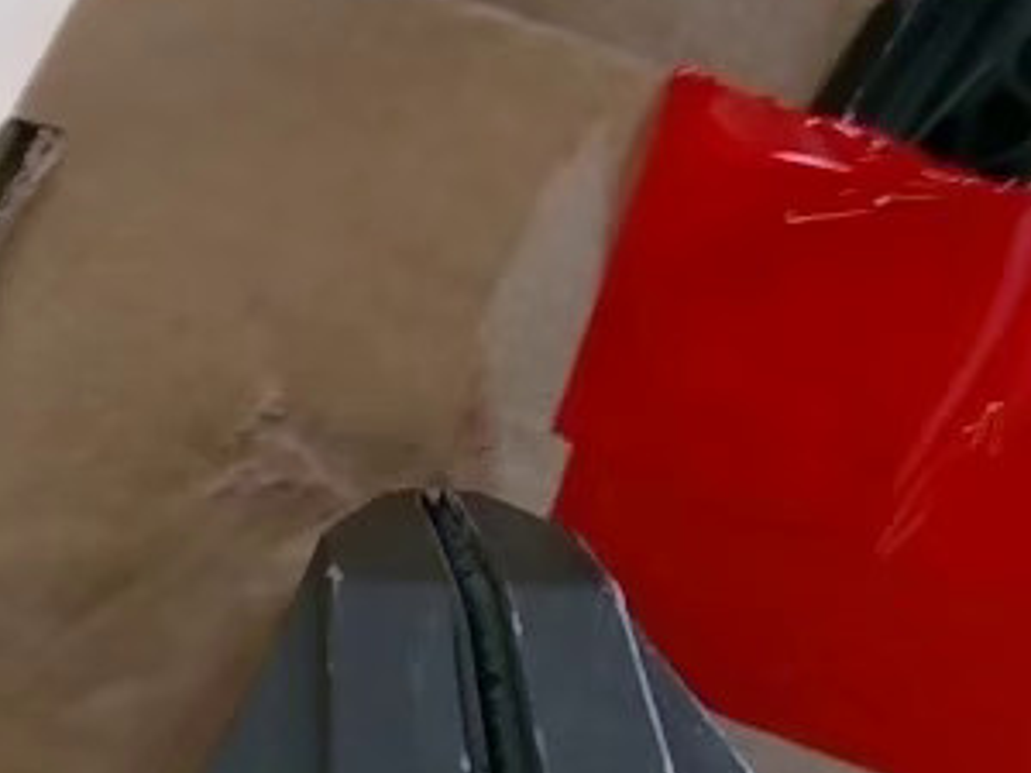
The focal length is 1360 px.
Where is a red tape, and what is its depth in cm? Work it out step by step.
Location: (860, 389)
Edge pixels: (791, 737), (954, 169)
Apparent size = √((954 - 791)² + (737 - 169)²) = 591 px
Actual size ≈ 4.7 cm
Distance = focal length · actual size / apparent size = 1360 · 4.7 / 591 = 10.8 cm
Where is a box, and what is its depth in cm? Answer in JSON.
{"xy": [262, 269], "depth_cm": 10.6}
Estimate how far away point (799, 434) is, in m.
0.104
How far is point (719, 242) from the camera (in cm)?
10.7
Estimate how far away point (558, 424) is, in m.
0.104
